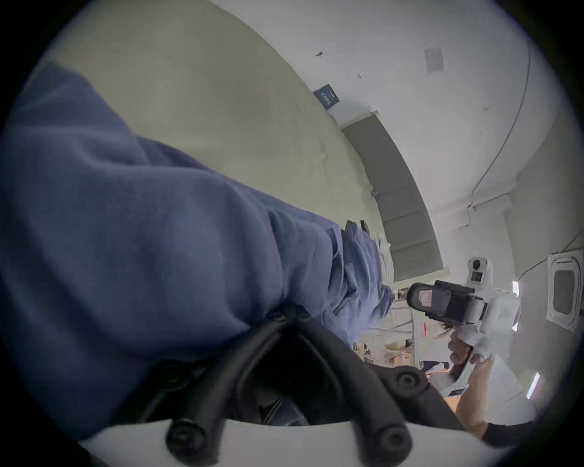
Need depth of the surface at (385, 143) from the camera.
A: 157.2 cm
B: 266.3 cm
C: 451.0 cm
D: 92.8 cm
D
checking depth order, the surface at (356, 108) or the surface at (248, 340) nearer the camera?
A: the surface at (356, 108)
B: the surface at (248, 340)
B
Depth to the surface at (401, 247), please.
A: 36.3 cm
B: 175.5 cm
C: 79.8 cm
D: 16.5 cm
C
